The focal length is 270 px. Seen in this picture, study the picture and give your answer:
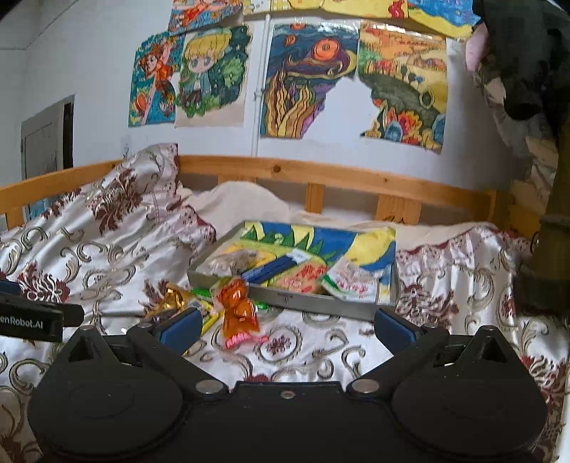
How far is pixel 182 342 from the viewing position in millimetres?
102

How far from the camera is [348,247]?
57.0 centimetres

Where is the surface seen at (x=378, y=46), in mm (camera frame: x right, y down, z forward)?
(249, -553, 554)

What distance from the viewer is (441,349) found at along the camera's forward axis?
0.239 ft

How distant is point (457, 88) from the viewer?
0.533 meters

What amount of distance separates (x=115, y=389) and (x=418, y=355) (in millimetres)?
81

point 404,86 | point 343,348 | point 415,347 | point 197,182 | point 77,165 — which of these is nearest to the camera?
point 415,347

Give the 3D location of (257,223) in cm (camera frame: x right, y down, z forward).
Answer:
(-7.5, -5.5, 64.4)

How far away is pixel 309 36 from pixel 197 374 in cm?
82.8

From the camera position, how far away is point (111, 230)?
48.5 centimetres

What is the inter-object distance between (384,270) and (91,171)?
74.2 centimetres

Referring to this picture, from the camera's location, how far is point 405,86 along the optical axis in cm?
57.9

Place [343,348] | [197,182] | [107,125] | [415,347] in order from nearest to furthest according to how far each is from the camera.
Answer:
1. [415,347]
2. [343,348]
3. [197,182]
4. [107,125]

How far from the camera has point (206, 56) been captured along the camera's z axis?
2.197ft

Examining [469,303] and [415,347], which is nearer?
[415,347]

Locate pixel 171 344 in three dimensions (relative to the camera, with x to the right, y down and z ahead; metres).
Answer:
(-0.046, 0.039, 0.092)

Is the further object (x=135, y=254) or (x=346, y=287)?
(x=135, y=254)

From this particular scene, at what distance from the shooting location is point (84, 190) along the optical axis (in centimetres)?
49.6

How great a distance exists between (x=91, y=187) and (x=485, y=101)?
3.542 ft

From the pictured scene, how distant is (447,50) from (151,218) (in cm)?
91.0

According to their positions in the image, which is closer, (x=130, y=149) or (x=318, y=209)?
(x=318, y=209)

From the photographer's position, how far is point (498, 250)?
1.192 ft

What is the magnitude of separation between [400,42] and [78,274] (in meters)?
0.938
